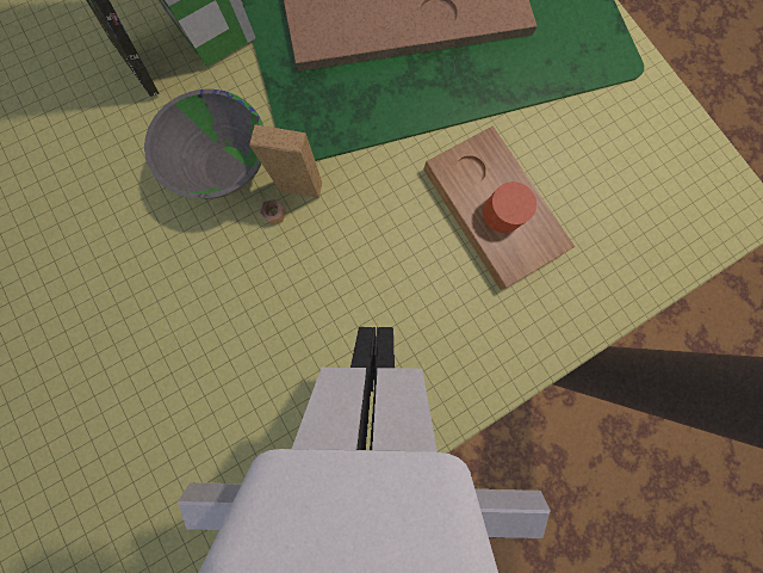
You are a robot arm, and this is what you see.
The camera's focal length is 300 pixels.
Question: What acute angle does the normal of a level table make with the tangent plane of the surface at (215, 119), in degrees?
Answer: 35

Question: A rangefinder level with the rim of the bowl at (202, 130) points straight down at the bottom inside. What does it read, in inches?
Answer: 1.3

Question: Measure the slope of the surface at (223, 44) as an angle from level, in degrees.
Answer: 90

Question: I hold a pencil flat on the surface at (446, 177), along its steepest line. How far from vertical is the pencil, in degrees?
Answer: 89

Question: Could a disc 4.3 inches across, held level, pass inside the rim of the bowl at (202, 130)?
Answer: No

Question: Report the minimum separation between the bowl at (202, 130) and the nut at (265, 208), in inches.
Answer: 0.6

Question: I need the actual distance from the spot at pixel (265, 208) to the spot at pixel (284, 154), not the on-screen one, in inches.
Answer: 2.3

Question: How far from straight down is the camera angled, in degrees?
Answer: 8

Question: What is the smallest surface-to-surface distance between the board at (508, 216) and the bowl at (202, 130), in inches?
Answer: 4.8

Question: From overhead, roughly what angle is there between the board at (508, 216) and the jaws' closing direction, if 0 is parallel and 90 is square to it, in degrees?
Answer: 59

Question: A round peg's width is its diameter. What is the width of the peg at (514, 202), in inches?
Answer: 1.3

